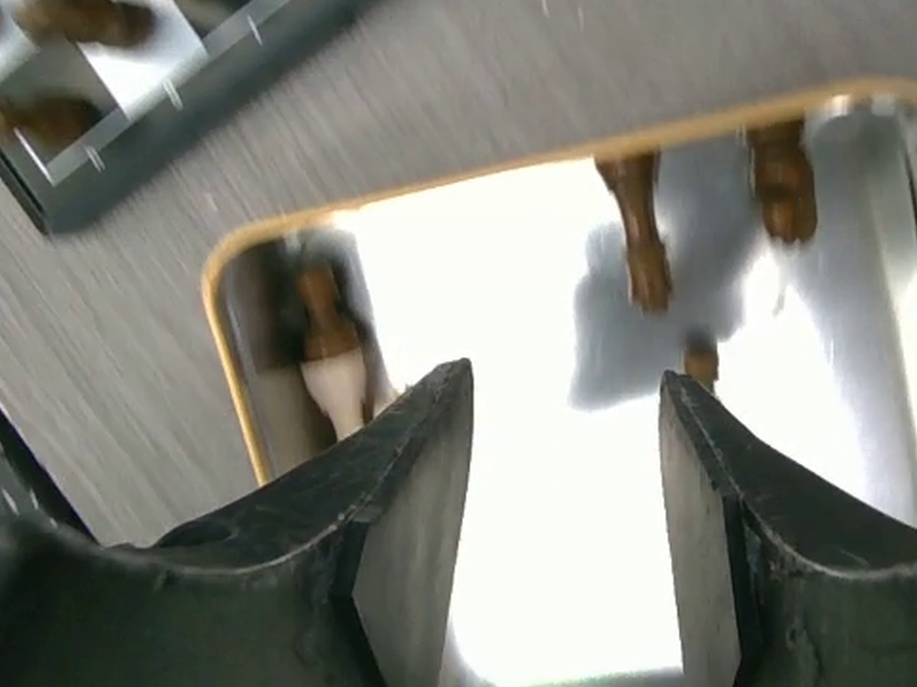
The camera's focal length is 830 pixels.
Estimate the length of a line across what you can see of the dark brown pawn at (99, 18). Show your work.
True size ≈ 3.8 cm
Endpoints: (16, 12), (154, 23)
Size in pixels = √((154 - 16)² + (23 - 12)²) = 138 px
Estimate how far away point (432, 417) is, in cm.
11.4
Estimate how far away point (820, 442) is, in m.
0.247
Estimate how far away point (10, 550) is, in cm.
3.3
